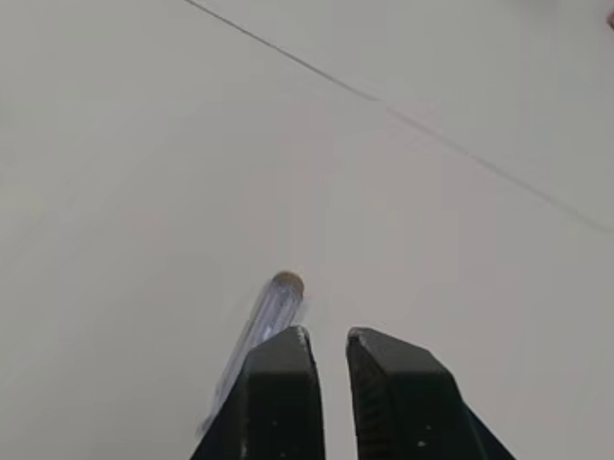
In the real scene, the spot at pixel x=500, y=171 and the spot at pixel x=65, y=264 are separated by 224 millimetres, point to point.
In the real scene, the spot at pixel x=224, y=247 and the spot at pixel x=380, y=146 are separated by 109 millimetres, point to point.
In the real scene, the spot at pixel x=341, y=74 and the spot at pixel x=159, y=330 are separated by 184 millimetres, point to point.
The distance from the camera to the spot at pixel x=341, y=74 is 358 millimetres.
The estimated depth of the spot at pixel x=380, y=146 from the camera is 335 millimetres.
The range from the camera to the spot at pixel x=500, y=171 is 354 millimetres.
In this image, the depth of the spot at pixel x=224, y=247 is roughly 264 millimetres.
